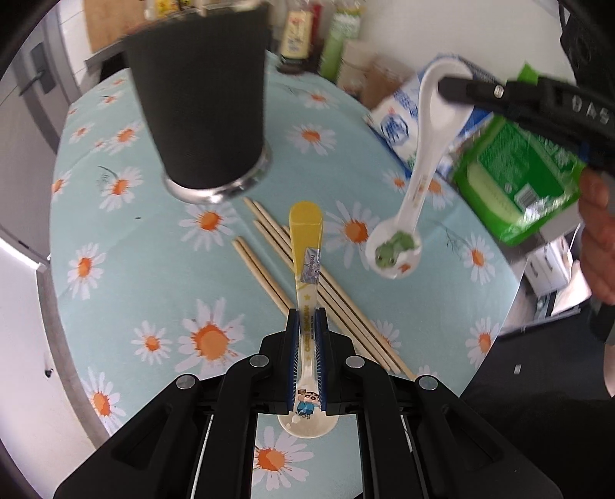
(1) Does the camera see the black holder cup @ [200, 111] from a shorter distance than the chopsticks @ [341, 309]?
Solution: Yes.
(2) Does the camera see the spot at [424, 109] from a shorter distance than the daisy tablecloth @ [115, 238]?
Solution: Yes.
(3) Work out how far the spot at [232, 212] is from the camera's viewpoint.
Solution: 20 cm.
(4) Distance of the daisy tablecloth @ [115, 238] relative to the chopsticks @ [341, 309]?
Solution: 22 cm.
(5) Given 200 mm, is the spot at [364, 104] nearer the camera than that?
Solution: No.
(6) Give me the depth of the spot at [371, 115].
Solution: 26 cm.
